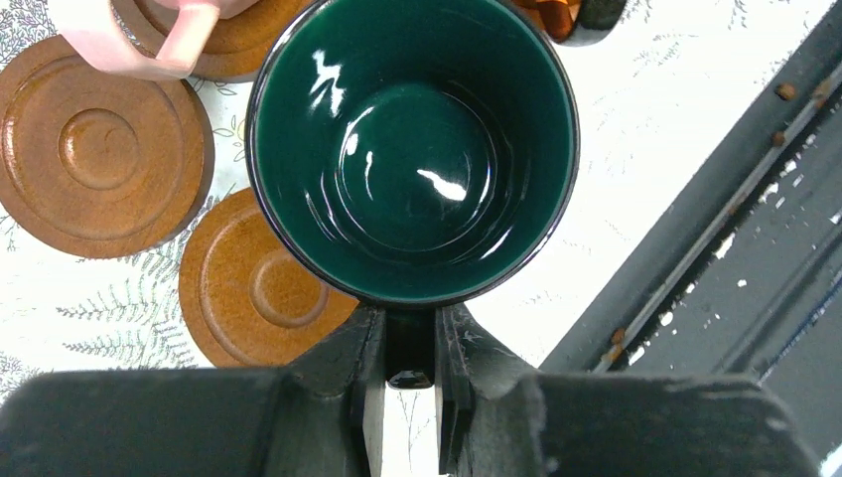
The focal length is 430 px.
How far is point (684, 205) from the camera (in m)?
0.221
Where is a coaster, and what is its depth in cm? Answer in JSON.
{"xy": [106, 146], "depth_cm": 21.4}
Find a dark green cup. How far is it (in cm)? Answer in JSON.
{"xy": [413, 126], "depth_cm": 14.4}
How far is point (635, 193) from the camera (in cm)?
22.1
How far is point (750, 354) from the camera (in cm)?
22.7
